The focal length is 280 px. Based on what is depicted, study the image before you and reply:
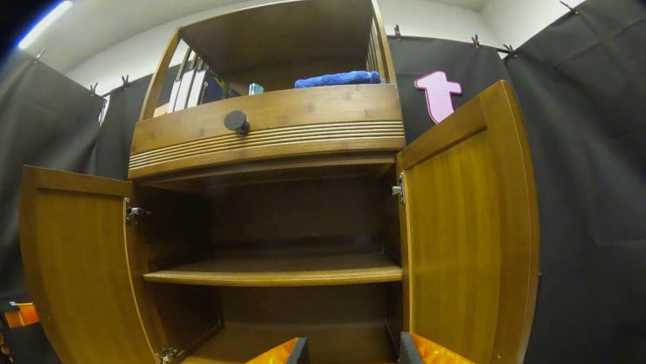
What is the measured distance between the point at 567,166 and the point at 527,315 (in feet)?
3.219

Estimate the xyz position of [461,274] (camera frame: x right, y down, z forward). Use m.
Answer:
(0.157, 0.115, 0.258)

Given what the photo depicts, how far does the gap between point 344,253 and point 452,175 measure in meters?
0.527

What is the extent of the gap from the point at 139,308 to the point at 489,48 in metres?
1.791

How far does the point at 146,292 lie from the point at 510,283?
2.202 feet

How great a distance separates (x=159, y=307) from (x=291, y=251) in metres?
0.452

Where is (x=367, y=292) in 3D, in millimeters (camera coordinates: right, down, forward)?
(141, 400, 788)

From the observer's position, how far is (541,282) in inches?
29.26

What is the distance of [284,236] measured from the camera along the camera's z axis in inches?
32.86

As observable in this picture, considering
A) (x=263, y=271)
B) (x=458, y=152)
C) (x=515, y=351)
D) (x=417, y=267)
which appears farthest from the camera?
(x=263, y=271)

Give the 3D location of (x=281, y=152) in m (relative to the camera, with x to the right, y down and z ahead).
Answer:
(-0.073, -0.060, 0.472)

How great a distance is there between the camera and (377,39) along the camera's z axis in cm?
61.9

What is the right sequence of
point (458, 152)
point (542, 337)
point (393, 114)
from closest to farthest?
point (458, 152) → point (393, 114) → point (542, 337)

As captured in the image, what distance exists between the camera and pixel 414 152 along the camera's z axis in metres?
0.395

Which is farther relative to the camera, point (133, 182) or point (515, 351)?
point (133, 182)

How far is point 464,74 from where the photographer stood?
1.009m

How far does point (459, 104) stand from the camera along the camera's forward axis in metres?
0.972

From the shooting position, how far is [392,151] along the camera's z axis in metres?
0.465

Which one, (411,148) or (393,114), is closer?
(411,148)

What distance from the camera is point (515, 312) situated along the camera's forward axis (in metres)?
0.154

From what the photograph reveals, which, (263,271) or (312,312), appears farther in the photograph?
(312,312)

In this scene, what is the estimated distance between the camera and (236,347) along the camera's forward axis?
61.3 centimetres

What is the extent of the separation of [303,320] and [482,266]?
0.748 metres
